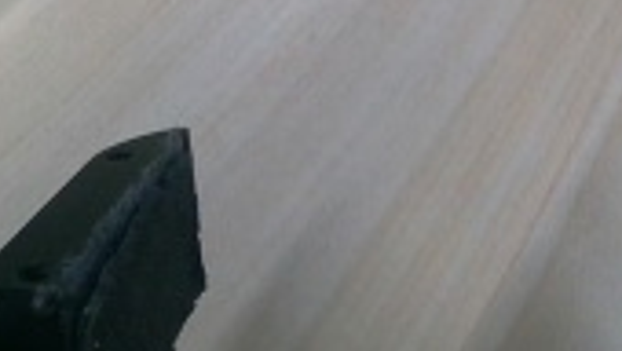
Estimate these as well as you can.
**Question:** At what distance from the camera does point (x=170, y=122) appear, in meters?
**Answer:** 0.138

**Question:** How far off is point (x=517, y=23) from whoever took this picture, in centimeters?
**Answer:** 14.5

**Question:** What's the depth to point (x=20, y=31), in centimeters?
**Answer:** 14.6

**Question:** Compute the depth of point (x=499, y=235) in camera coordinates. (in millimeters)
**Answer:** 130

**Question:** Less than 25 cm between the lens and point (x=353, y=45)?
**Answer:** yes

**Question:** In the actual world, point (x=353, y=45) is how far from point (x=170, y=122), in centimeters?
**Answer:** 3.5

